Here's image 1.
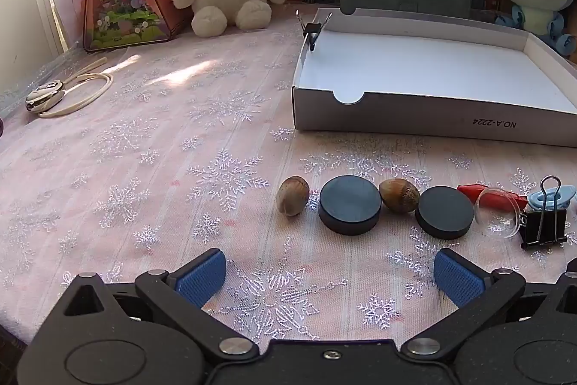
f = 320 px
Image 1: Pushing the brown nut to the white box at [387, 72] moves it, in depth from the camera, farther
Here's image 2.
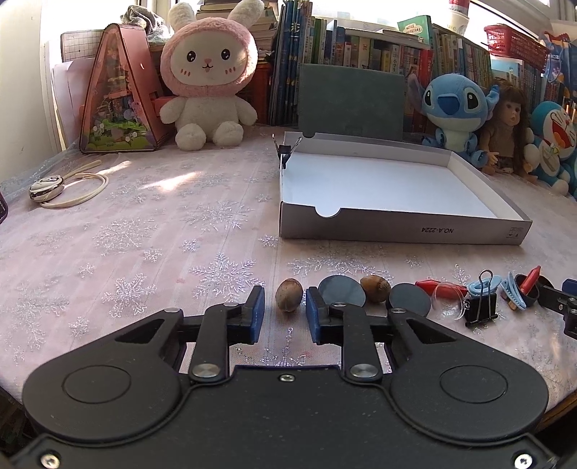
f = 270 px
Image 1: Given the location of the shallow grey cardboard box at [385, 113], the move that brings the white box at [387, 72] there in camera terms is 0.7 in to the left, 2.3 in down and 3.3 in back.
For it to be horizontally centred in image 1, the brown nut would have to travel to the left.
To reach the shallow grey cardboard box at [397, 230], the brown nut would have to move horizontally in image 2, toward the right.
